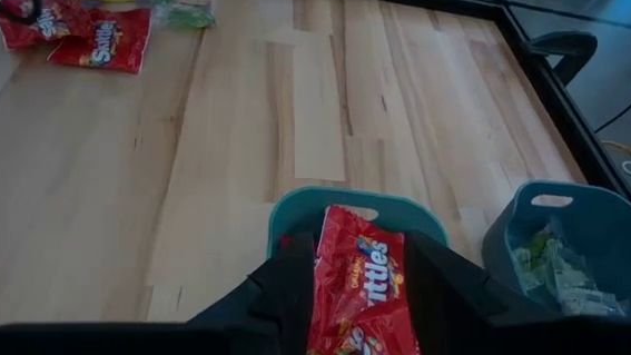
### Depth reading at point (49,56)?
Looking through the camera, point (49,56) is about 0.309 metres away.

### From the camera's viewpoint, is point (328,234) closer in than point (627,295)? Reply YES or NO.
YES.

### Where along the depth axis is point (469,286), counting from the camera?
The picture puts point (469,286) at a depth of 0.069 metres.

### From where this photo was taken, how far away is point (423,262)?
From the lens, point (423,262) is about 0.083 metres away.

